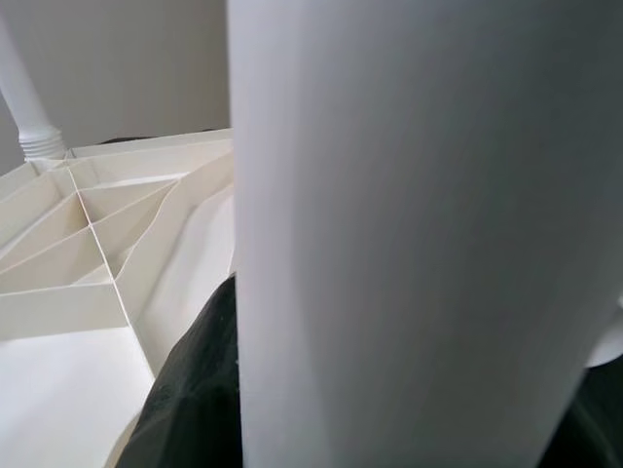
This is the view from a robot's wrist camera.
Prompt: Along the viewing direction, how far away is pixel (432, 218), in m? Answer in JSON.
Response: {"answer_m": 0.049}

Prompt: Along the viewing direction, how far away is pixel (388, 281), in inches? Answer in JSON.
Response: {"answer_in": 2.1}

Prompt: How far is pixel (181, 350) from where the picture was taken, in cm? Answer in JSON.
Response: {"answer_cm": 6.8}

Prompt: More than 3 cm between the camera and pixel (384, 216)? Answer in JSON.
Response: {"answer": true}

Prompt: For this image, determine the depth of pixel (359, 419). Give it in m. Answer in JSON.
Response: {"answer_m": 0.059}

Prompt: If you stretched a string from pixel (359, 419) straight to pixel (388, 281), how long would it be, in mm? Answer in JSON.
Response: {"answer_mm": 23}

